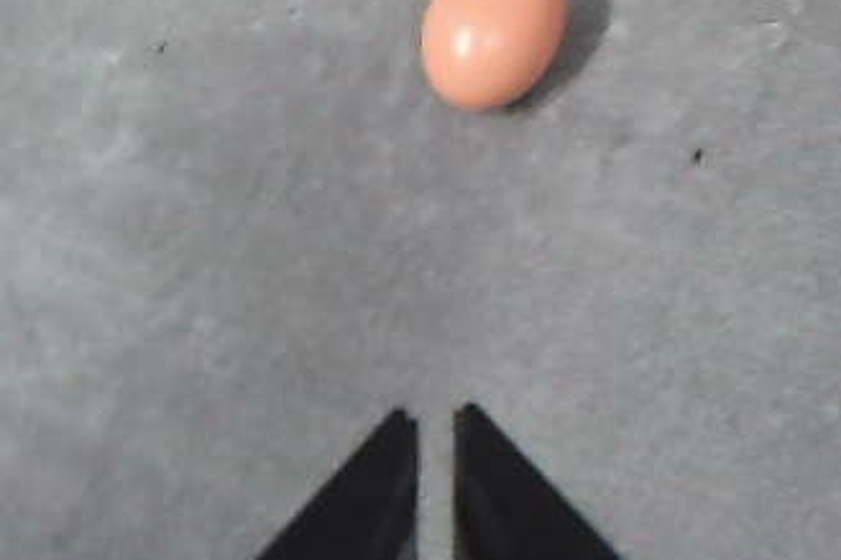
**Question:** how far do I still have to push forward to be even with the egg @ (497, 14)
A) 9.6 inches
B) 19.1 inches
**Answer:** A) 9.6 inches

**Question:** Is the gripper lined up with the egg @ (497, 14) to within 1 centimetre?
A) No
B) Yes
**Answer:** A) No

